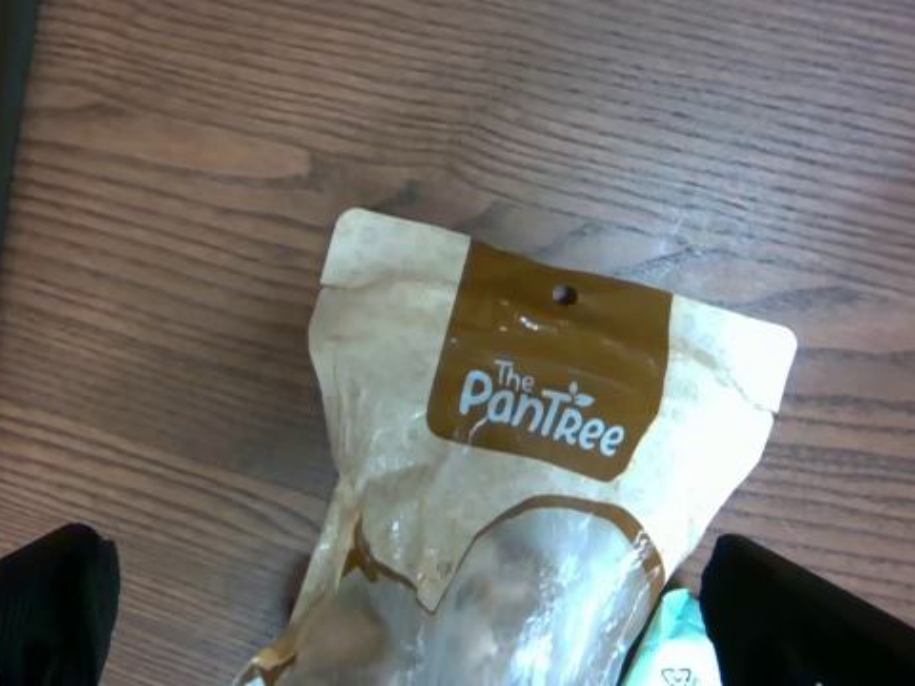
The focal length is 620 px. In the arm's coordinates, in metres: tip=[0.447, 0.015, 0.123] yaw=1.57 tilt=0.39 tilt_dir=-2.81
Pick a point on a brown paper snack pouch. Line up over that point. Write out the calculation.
Brown paper snack pouch: at (555, 397)
Spot straight below the gripper: (440, 432)
Gap right in the picture ≈ 0.034 m
Gap up in the picture ≈ 0.010 m
Picture right, in the arm's axes = (cos(yaw), sin(yaw)) = (cos(1.57), sin(1.57)) = (0.001, 1.000)
Picture up, in the arm's axes = (-sin(yaw), cos(yaw)) = (-1.000, 0.001)
Move = gap right · picture right + gap up · picture up = 0.034 · (0.001, 1.000) + 0.010 · (-1.000, 0.001) = (-0.010, 0.034) m
New position = tip + move = (0.447, 0.015) + (-0.010, 0.034) = (0.437, 0.049) m
Distance to move = √((-0.010)² + 0.034²) = 0.035 m
Lined up before the move (within 0.02 m)? 0.035 ≥ 0.02, so no
